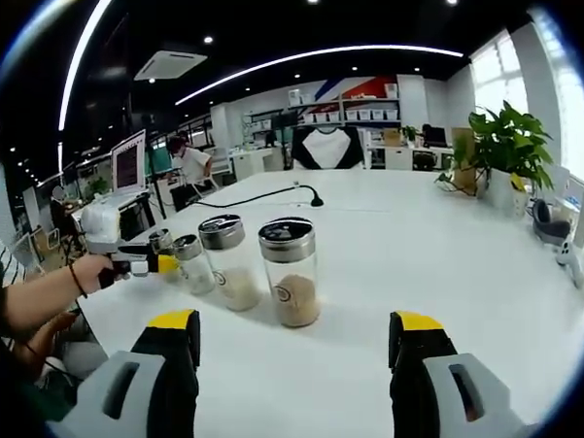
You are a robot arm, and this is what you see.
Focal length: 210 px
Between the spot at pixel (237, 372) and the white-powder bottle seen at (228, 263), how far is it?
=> Roughly 12.4 cm.
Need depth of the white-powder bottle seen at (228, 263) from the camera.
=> Looks like 22.3 cm.
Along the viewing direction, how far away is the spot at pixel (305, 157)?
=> That's 129.3 cm.
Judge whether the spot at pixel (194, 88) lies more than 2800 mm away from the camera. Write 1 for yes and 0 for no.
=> 1
